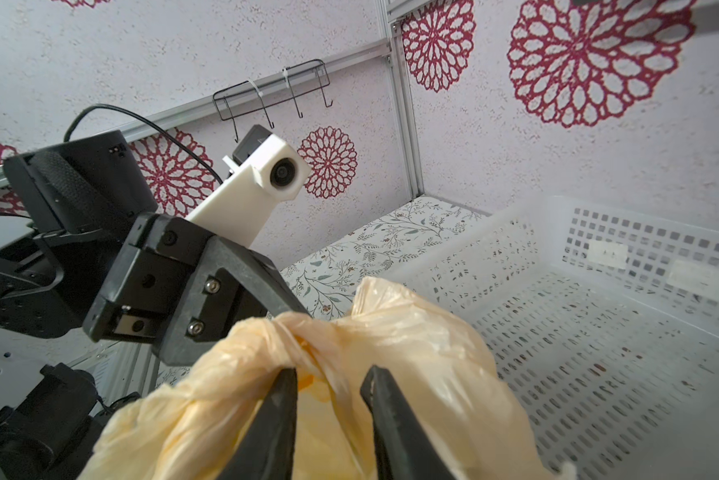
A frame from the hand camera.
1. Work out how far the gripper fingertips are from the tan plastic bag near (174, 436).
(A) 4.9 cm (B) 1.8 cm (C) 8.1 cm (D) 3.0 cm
A
